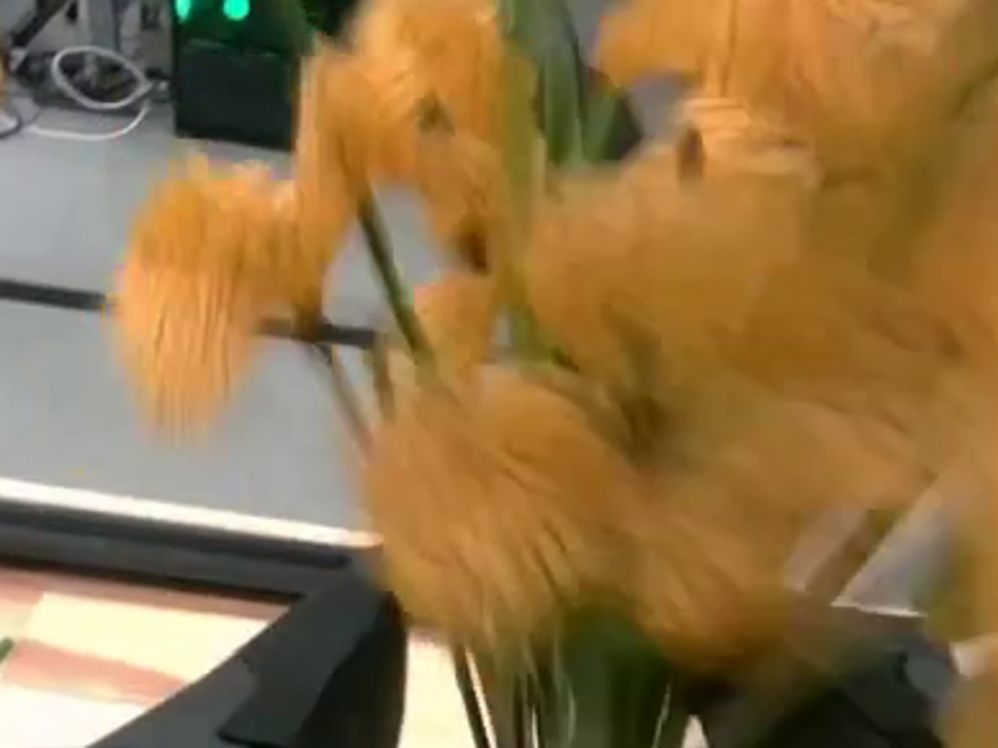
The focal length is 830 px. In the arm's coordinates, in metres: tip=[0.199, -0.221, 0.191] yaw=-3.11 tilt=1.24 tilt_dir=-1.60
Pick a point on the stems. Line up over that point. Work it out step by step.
Stems: pixel (590, 721)
Going straight down, the gripper lands at: (549, 581)
Offset right in the picture ~ 0.000 m
Offset up in the picture ~ -0.025 m
Picture right, in the arm's axes = (cos(yaw), sin(yaw)) = (cos(-3.11), sin(-3.11)) = (-1.000, -0.032)
Picture up, in the arm's axes = (-sin(yaw), cos(yaw)) = (0.032, -1.000)
Move = offset right * picture right + offset up * picture up = 0.000 * (-1.000, -0.032) + (-0.025) * (0.032, -1.000) = (-0.001, 0.025) m
Target = tip + move = (0.199, -0.221) + (-0.001, 0.025) = (0.198, -0.196) m
Length of the move = sqrt((-0.001)**2 + 0.025**2) = 0.025 m
Lined up before the move (within 0.02 m)? 0.025 >= 0.02, so no
